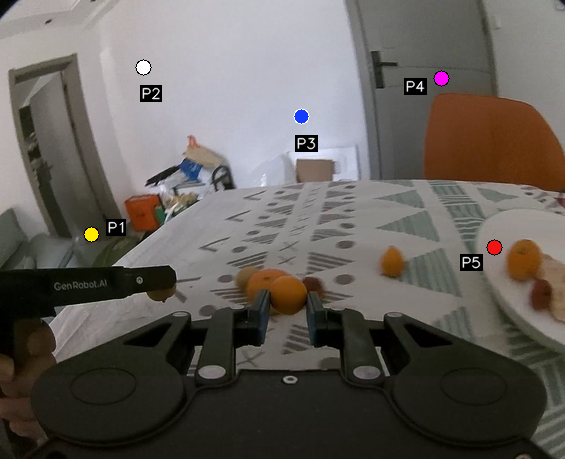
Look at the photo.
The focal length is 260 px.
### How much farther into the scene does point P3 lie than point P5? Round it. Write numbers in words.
Five feet.

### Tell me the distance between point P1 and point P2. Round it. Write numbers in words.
Six feet.

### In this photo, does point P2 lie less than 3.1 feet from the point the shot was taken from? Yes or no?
No.

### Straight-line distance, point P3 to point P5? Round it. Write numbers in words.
Five feet.

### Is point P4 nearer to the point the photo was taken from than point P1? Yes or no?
Yes.

